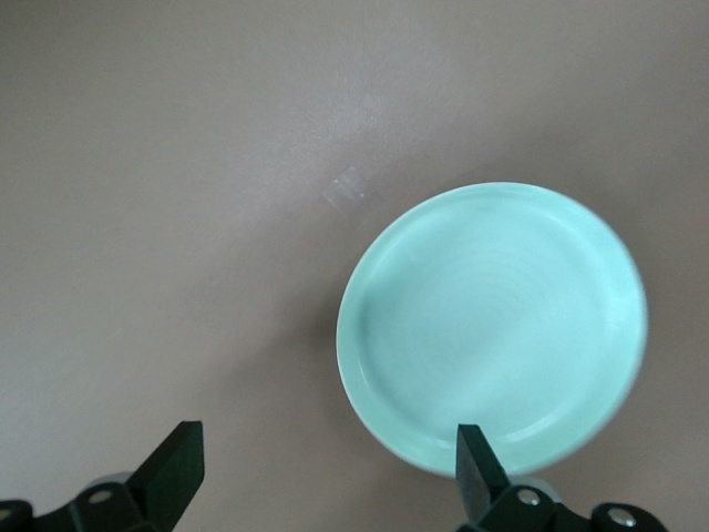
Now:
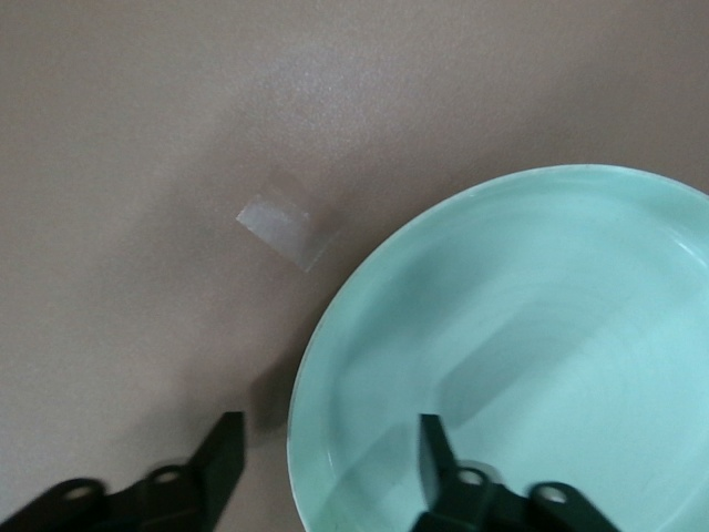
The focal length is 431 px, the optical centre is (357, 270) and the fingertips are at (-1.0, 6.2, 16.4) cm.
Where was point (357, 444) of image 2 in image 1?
[375, 340]
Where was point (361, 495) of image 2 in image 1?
[373, 371]
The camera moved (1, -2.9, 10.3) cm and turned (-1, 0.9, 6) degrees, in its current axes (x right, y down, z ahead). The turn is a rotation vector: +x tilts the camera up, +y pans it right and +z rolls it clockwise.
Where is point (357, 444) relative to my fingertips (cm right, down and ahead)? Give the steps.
Same point in image 1: (375, 340)
Lens distortion: small
With the camera's turn undone = (375, 340) rotated by (1, -0.9, -6) degrees = (375, 330)
Disparity in y = 330 - 444 = -114 px
Pixels from centre = 330 - 270 = 60 px
Depth = (focal length * move down - pixels from centre * move ahead) / disparity = (431 * (-2.9) - 60 * 10.3) / (-114) = (-1249.9 - 618) / (-114) = -1867.9 / (-114) = 16.4 cm
Right of the camera = (x - centre x) * depth / focal length = (357 - 357) * 16.4 / 431 = 0.0 cm
Down from the camera = (y - centre y) * depth / focal length = (444 - 270) * 16.4 / 431 = 6.6 cm
From the fingertips = (right, down, depth) - fingertips = (0.0, 6.6, 16.4) - (-1.0, 6.2, 16.4) = (1.0, 0.4, 0.0) cm
Between the fingers? yes
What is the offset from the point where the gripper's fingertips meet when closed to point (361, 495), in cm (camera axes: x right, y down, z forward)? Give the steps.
Same point in image 1: (373, 371)
Lens distortion: small
With the camera's turn undone = (373, 371) rotated by (1, -0.9, -6) degrees = (376, 361)
Disparity in y = 361 - 495 = -134 px
Pixels from centre = 361 - 270 = 91 px
Depth = (focal length * move down - pixels from centre * move ahead) / disparity = (431 * (-2.9) - 91 * 10.3) / (-134) = (-1249.9 - 937.3) / (-134) = -2187.2 / (-134) = 16.3 cm
Right of the camera = (x - centre x) * depth / focal length = (361 - 357) * 16.3 / 431 = 0.2 cm
Down from the camera = (y - centre y) * depth / focal length = (495 - 270) * 16.3 / 431 = 8.5 cm
From the fingertips = (right, down, depth) - fingertips = (0.2, 8.5, 16.3) - (-1.0, 6.2, 16.4) = (1.2, 2.3, -0.1) cm
Between the fingers? no
